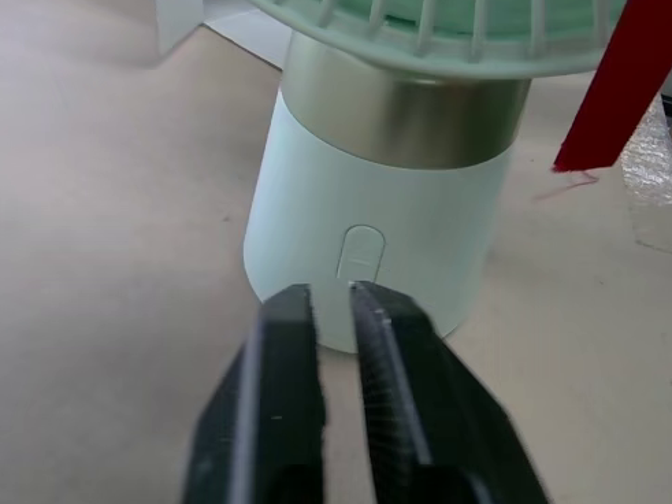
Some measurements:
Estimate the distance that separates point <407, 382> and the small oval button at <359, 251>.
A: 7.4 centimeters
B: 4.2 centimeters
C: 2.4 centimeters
A
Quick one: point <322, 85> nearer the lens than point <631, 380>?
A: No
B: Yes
B
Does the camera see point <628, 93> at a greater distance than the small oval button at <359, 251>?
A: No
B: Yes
A
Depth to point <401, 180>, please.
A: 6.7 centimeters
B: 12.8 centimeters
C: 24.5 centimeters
B
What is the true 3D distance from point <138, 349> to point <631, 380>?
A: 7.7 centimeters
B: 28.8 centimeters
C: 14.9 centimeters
C
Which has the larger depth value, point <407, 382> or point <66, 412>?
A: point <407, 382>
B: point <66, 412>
B
